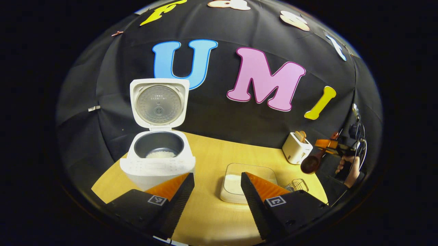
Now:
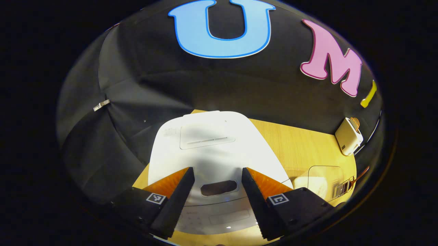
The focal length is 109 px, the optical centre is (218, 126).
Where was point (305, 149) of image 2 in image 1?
[244, 158]
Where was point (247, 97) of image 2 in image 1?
[194, 117]
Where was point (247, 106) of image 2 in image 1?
[195, 124]
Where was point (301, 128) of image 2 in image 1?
[244, 143]
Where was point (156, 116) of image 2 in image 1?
[132, 128]
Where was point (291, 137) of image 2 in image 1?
[232, 149]
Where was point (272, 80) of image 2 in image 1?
[208, 105]
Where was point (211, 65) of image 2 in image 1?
hidden
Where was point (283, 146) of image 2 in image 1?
[222, 154]
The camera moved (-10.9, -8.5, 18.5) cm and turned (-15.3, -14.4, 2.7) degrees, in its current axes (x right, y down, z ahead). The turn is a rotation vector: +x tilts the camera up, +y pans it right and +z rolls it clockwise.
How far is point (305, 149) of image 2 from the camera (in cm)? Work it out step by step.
In image 1: (244, 158)
Lens distortion: too large to triangulate
Estimated depth ≈ 39.4 cm
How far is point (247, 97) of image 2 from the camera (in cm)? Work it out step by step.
In image 1: (194, 117)
Lens distortion: too large to triangulate
Estimated depth ≈ 40.9 cm
